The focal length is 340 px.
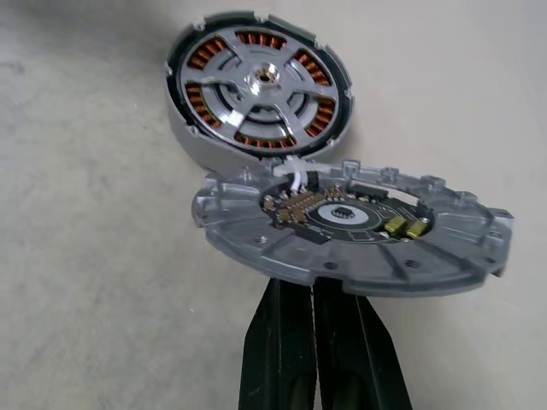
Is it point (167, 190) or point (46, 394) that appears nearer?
point (46, 394)

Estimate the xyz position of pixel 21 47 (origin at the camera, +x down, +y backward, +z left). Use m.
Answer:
(-0.076, -0.163, 0.121)

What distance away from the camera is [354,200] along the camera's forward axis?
0.382 ft

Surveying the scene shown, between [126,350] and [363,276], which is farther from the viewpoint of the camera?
[126,350]

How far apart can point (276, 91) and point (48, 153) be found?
10.6 centimetres

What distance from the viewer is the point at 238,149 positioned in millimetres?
147

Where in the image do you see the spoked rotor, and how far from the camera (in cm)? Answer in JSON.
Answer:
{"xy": [205, 59], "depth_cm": 16.0}

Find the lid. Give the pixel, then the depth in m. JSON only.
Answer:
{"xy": [462, 247], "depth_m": 0.079}

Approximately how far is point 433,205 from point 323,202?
0.034 metres

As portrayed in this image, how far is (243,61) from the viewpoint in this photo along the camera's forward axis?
0.163 m

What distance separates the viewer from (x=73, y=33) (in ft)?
0.571

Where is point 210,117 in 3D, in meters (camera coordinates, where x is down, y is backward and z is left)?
(-0.039, -0.150, 0.026)

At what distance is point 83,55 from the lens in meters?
0.170

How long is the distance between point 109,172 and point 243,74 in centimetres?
7.6

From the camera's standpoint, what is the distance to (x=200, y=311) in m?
0.132

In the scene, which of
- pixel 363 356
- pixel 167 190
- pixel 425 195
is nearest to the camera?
pixel 363 356

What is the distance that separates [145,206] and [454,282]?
0.122m

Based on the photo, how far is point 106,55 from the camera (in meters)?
0.174

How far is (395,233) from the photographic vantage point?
3.75 inches
